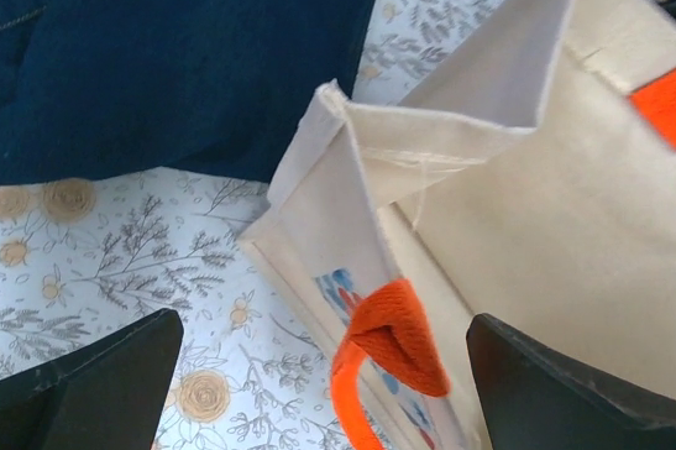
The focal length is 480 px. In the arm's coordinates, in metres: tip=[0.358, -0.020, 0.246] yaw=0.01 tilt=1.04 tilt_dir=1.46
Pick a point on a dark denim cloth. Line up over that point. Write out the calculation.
Dark denim cloth: at (179, 59)
Where the gripper would land: (262, 330)
Offset right in the image ≈ -0.063 m
Offset up in the image ≈ 0.167 m
Image right, in the arm's axes = (cos(yaw), sin(yaw)) = (cos(0.01), sin(0.01)) = (1.000, 0.010)
Image up, in the arm's axes = (-sin(yaw), cos(yaw)) = (-0.010, 1.000)
Move = offset right × image right + offset up × image up = -0.063 × (1.000, 0.010) + 0.167 × (-0.010, 1.000) = (-0.065, 0.166) m
Goal = tip + move = (0.358, -0.020) + (-0.065, 0.166) = (0.293, 0.146) m
Length of the move = √((-0.065)² + 0.166²) = 0.178 m
Lined up before the move (within 0.02 m)? 0.178 ≥ 0.02, so no
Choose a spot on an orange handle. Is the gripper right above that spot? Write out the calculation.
Orange handle: at (396, 336)
Where the gripper would land: (262, 330)
Offset right in the image ≈ 0.021 m
Offset up in the image ≈ -0.003 m
Image right, in the arm's axes = (cos(yaw), sin(yaw)) = (cos(0.01), sin(0.01)) = (1.000, 0.010)
Image up, in the arm's axes = (-sin(yaw), cos(yaw)) = (-0.010, 1.000)
Move = offset right × image right + offset up × image up = 0.021 × (1.000, 0.010) + (-0.003) × (-0.010, 1.000) = (0.021, -0.003) m
Goal = tip + move = (0.358, -0.020) + (0.021, -0.003) = (0.379, -0.023) m
Length of the move = √(0.021² + (-0.003)²) = 0.021 m
Lined up (within 0.02 m)? 0.021 ≥ 0.02, so no
